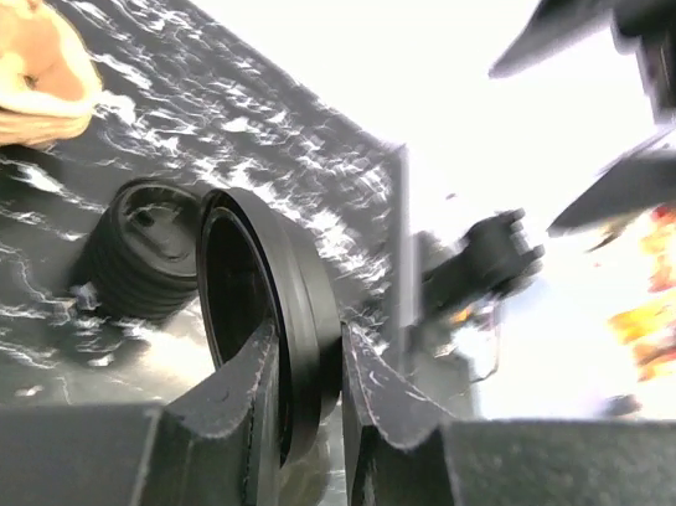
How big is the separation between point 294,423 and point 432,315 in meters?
0.505

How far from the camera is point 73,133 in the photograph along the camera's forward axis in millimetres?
361

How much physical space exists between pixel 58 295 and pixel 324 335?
0.289m

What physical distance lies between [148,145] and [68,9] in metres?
0.175

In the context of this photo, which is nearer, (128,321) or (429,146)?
(128,321)

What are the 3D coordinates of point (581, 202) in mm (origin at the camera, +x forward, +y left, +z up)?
(249, -123, 25)

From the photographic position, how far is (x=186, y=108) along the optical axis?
1.725 ft

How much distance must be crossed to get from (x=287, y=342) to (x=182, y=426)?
0.077 m

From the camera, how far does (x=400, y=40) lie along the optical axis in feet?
2.331

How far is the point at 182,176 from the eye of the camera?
0.472 meters

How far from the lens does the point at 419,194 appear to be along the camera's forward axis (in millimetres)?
765

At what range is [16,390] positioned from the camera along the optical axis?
0.291 meters

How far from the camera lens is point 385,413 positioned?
0.077 meters

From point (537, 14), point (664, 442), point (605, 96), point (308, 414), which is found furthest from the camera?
point (605, 96)

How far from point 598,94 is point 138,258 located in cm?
72.3

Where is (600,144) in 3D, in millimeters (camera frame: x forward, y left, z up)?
(811, -432, 178)

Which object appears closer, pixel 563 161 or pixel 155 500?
pixel 155 500

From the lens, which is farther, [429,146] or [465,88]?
[429,146]

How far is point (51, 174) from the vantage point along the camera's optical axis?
383mm

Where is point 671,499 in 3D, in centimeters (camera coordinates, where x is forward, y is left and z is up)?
(3.1, -2.2, -1.6)

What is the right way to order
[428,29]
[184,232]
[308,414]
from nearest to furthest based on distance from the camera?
[308,414] → [184,232] → [428,29]

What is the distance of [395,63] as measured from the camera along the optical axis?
29.02 inches

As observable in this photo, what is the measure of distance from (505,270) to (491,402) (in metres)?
0.181
